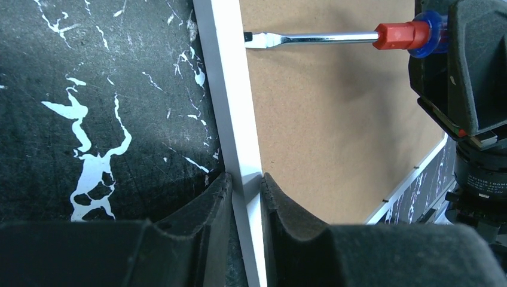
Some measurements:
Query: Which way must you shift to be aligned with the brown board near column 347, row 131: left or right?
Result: right
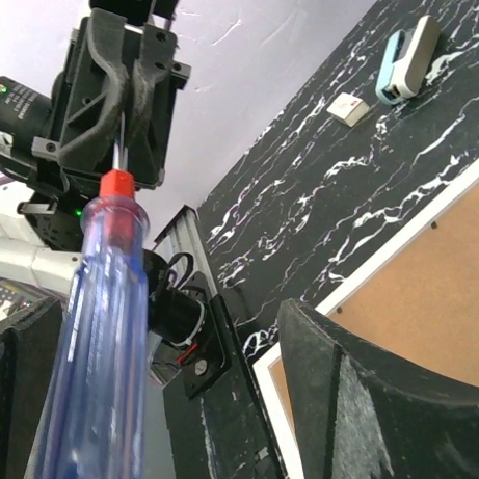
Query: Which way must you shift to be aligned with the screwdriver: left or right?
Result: left
